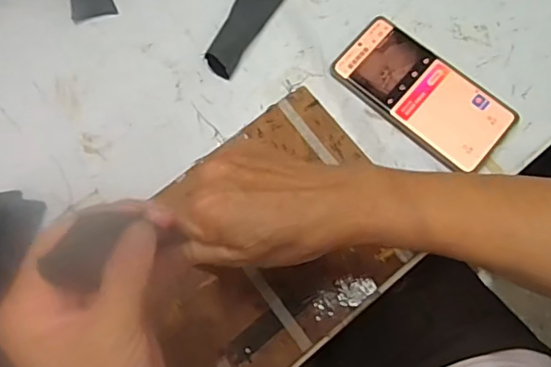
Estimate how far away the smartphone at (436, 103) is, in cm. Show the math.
Edge pixels: (353, 41), (493, 150)
True size across the line of sight ~ 15.9 cm
Size in pixels = sqrt((493 - 353)**2 + (150 - 41)**2) = 177 px
Focal length ~ 540 px
Distance = focal length * true size / size in pixels = 540 * 15.9 / 177 = 48.5 cm
